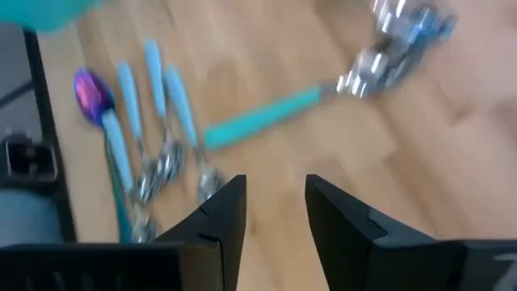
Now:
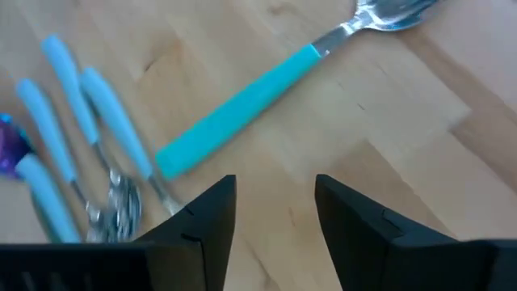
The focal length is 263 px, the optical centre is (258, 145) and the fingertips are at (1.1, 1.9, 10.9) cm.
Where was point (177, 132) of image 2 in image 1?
[219, 121]
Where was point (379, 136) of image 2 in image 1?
[343, 154]
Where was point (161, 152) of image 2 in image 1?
[206, 132]
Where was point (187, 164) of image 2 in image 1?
[221, 144]
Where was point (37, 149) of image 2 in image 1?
[117, 107]
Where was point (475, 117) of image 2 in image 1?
[400, 154]
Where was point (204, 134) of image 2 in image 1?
[238, 126]
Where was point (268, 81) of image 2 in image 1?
[285, 102]
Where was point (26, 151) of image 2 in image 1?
[108, 106]
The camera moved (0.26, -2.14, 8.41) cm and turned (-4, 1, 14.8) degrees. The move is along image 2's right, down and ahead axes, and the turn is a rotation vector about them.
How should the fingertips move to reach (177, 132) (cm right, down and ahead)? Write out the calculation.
In image 1: (219, 121)
Lens distortion: small
Without the rotation = (219, 121) rotated by (4, -1, -14.8) degrees = (207, 114)
Shift in x = 207 - 177 = 30 px
Pixels from centre = 207 - 258 = -51 px
Depth = (focal length × move right - pixels from centre × move ahead) / shift = (263 × 0.26 - (-51) × 8.41) / 30 = (68.38 - (-428.91)) / 30 = 497.29 / 30 = 16.6 cm
Right of the camera = (x - centre x) × depth / focal length = (177 - 258) × 16.6 / 263 = -5.1 cm
Down from the camera = (y - centre y) × depth / focal length = (132 - 145) × 16.6 / 263 = -0.8 cm
From the fingertips = (right, down, depth) - fingertips = (-5.1, -0.8, 16.6) - (1.1, 1.9, 10.9) = (-6.2, -2.7, 5.7) cm
Between the fingers? no
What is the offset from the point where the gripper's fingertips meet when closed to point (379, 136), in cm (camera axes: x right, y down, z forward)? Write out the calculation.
In image 1: (343, 154)
Lens distortion: small
Without the rotation = (343, 154) rotated by (4, -1, -14.8) degrees = (335, 114)
Shift in x = 335 - 379 = -44 px
Pixels from centre = 335 - 258 = 77 px
Depth = (focal length × move right - pixels from centre × move ahead) / shift = (263 × 0.26 - 77 × 8.41) / (-44) = (68.38 - 647.57) / (-44) = -579.19 / (-44) = 13.2 cm
Right of the camera = (x - centre x) × depth / focal length = (379 - 258) × 13.2 / 263 = 6.1 cm
Down from the camera = (y - centre y) × depth / focal length = (136 - 145) × 13.2 / 263 = -0.5 cm
From the fingertips = (right, down, depth) - fingertips = (6.1, -0.5, 13.2) - (1.1, 1.9, 10.9) = (5.0, -2.4, 2.3) cm
Between the fingers? no
